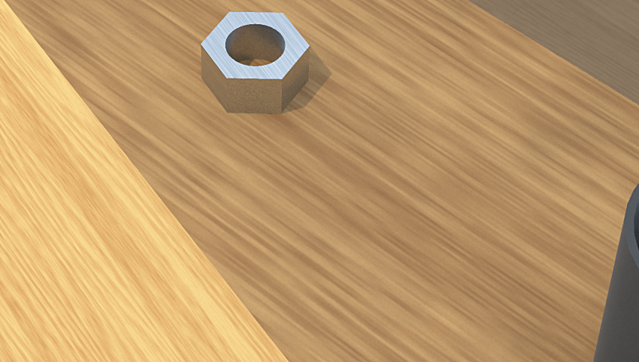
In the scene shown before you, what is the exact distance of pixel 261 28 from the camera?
823mm

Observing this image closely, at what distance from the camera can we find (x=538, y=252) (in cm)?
77.1

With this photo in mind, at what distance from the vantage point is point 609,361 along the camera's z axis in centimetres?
67.8

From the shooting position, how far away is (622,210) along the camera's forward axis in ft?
2.58

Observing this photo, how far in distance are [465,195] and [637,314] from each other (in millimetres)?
155

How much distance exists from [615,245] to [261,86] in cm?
15.5

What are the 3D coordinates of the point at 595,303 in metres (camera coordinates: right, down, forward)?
(0.105, 0.046, 0.755)

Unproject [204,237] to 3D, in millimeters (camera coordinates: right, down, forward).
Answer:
(-45, 22, 772)

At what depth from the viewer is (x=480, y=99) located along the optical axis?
2.706 ft

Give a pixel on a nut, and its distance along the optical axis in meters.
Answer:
[259, 44], 0.831 meters

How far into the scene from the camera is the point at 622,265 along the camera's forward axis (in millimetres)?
649

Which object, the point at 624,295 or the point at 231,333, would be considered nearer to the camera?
the point at 624,295

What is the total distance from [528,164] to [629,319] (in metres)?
0.16

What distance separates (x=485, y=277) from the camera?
762 millimetres

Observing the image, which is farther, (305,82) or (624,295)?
(305,82)

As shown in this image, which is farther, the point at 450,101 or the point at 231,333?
the point at 450,101

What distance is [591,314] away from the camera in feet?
2.47
